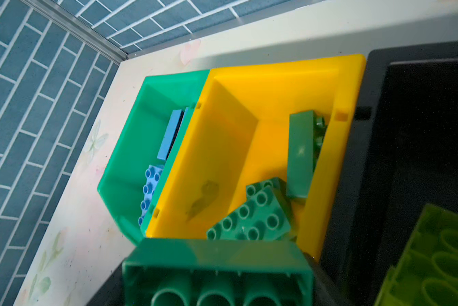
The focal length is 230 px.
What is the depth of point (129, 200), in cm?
28.9
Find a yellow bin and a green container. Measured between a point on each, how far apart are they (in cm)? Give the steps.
Yellow bin: pixel (235, 143), depth: about 22.6 cm
Green container: pixel (167, 93), depth: about 28.8 cm
Offset across the image: about 9.7 cm
Depth offset = 28.8 - 22.6 = 6.2 cm
Straight-line distance = sqrt(offset across the image^2 + depth offset^2) = sqrt(9.7^2 + 6.2^2) = 11.5 cm
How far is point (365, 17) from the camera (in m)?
0.22
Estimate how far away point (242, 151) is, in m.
0.23
